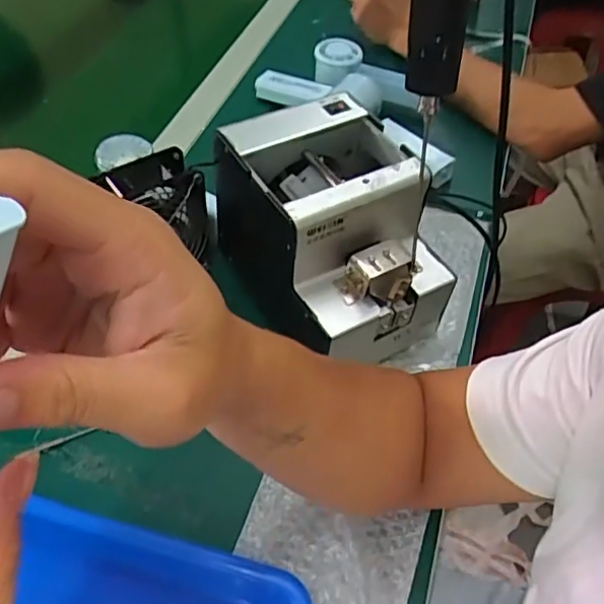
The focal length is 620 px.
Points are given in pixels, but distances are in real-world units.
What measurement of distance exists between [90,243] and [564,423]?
256 mm

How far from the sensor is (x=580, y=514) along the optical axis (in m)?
0.320

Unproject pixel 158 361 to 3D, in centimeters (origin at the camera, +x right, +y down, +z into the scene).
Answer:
(-4.3, 1.8, 18.4)

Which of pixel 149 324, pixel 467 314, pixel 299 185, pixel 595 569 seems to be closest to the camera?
pixel 149 324

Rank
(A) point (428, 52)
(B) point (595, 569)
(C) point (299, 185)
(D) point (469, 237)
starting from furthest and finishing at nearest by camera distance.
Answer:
(D) point (469, 237) > (C) point (299, 185) > (A) point (428, 52) > (B) point (595, 569)

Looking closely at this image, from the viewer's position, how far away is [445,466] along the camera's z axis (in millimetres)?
369

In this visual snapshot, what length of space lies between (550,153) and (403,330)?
1.156 ft

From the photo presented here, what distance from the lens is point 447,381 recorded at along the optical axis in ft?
1.312

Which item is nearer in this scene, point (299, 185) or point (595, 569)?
point (595, 569)

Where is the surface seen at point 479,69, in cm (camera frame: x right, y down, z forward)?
(21.5, -28.1, 74.8)

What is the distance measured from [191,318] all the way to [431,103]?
0.901 ft

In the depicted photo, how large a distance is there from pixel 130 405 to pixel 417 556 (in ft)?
1.041

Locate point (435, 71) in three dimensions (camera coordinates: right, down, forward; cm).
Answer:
(8.2, -14.1, 37.7)

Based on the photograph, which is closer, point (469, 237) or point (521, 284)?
point (469, 237)

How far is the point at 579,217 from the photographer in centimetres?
94.4

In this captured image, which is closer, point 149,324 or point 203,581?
point 149,324

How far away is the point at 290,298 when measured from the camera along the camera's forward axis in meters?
0.481

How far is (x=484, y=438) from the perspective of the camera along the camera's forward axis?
34.2 centimetres

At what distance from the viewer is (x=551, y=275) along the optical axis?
36.48 inches

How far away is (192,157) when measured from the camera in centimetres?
75.6

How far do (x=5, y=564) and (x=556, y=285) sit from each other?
0.926 meters

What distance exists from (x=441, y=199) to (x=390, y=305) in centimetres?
20.2

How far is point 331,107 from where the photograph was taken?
19.90 inches
